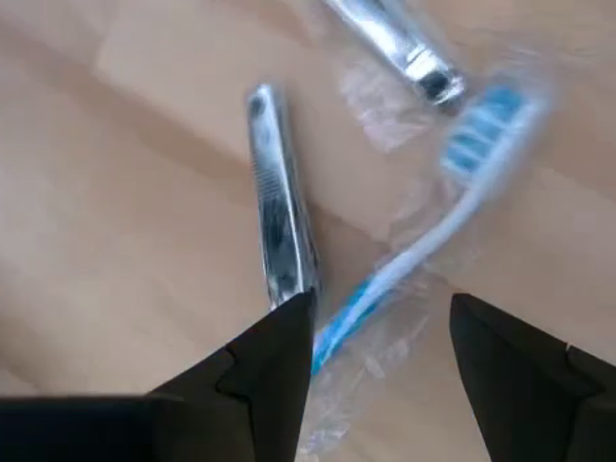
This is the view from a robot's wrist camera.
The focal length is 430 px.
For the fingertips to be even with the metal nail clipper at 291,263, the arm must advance 3.7 centimeters.
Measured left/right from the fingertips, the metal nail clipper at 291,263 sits 2.9 centimeters left.
